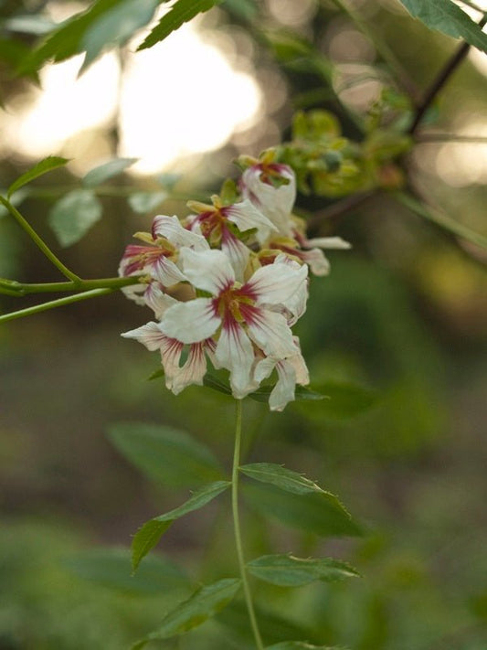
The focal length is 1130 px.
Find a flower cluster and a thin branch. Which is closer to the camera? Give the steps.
Flower cluster: pixel (230, 285), depth ≈ 31.0 cm
Thin branch: pixel (441, 81), depth ≈ 40.9 cm
Compare the depths: 31.0 < 40.9
Answer: flower cluster
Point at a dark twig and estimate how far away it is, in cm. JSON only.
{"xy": [338, 208], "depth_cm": 44.3}
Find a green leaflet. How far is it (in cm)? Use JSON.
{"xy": [121, 572], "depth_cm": 43.3}
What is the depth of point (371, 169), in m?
0.44
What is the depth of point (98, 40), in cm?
29.8
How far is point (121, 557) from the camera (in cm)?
43.6
